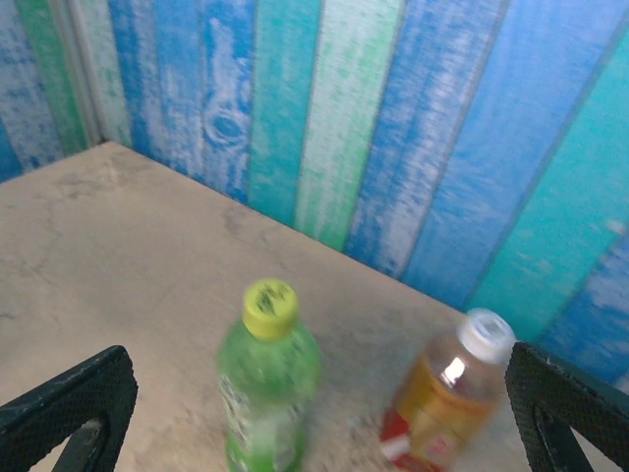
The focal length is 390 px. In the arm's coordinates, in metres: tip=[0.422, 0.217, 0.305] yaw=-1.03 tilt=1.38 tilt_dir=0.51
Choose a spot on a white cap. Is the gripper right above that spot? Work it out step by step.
White cap: pixel (486, 333)
Going straight down, the gripper lands: below the image
Offset right in the image ~ 0.126 m
Offset up in the image ~ 0.104 m
Image right, in the arm's axes = (cos(yaw), sin(yaw)) = (cos(-1.03), sin(-1.03)) = (0.515, -0.857)
Image up, in the arm's axes = (-sin(yaw), cos(yaw)) = (0.857, 0.515)
Move = offset right * image right + offset up * image up = 0.126 * (0.515, -0.857) + 0.104 * (0.857, 0.515) = (0.154, -0.054) m
Target = tip + move = (0.422, 0.217) + (0.154, -0.054) = (0.576, 0.163) m
Length of the move = sqrt(0.154**2 + (-0.054)**2) = 0.163 m
Lined up (within 0.02 m)? 0.163 >= 0.02, so no
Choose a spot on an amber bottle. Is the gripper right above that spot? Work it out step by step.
Amber bottle: pixel (440, 405)
Going straight down, the gripper lands: below the image
Offset right in the image ~ 0.109 m
Offset up in the image ~ 0.085 m
Image right, in the arm's axes = (cos(yaw), sin(yaw)) = (cos(-1.03), sin(-1.03)) = (0.515, -0.857)
Image up, in the arm's axes = (-sin(yaw), cos(yaw)) = (0.857, 0.515)
Move = offset right * image right + offset up * image up = 0.109 * (0.515, -0.857) + 0.085 * (0.857, 0.515) = (0.129, -0.050) m
Target = tip + move = (0.422, 0.217) + (0.129, -0.050) = (0.551, 0.167) m
Length of the move = sqrt(0.129**2 + (-0.050)**2) = 0.138 m
Lined up (within 0.02 m)? 0.138 >= 0.02, so no
